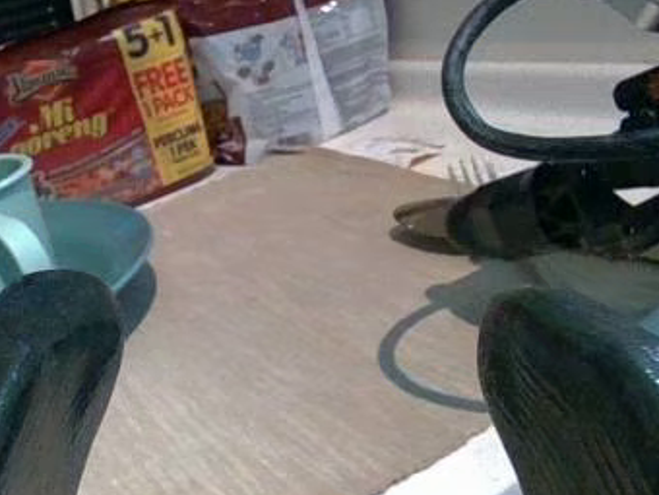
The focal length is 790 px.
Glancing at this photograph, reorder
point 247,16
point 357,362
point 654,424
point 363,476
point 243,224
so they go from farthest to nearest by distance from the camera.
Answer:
1. point 247,16
2. point 243,224
3. point 357,362
4. point 363,476
5. point 654,424

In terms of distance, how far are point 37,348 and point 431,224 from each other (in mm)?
328

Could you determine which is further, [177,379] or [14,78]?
[14,78]

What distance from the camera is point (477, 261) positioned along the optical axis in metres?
0.362

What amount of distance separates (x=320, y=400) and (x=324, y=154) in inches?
11.04

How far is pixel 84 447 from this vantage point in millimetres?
88

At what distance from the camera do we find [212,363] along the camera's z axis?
0.316 m

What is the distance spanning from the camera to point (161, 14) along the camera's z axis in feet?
1.740

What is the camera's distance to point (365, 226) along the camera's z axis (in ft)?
1.390

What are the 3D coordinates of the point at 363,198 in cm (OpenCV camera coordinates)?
(1.8, -2.8, 46.0)

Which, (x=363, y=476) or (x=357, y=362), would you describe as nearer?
(x=363, y=476)

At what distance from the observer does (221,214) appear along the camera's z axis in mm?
484

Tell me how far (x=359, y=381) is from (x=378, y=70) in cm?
38.4

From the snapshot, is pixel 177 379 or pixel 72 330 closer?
pixel 72 330

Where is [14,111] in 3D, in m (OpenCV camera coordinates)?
(-0.199, -0.086, 0.475)

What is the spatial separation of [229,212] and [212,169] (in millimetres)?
98

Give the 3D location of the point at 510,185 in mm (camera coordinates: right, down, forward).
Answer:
(70, -24, 319)

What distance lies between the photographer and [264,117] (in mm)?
569

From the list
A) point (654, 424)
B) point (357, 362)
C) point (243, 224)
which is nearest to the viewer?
point (654, 424)

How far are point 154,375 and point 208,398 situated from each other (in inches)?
1.34

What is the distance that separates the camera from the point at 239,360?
1.038ft

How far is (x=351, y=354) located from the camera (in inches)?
12.11

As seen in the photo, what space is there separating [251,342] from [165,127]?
0.844ft
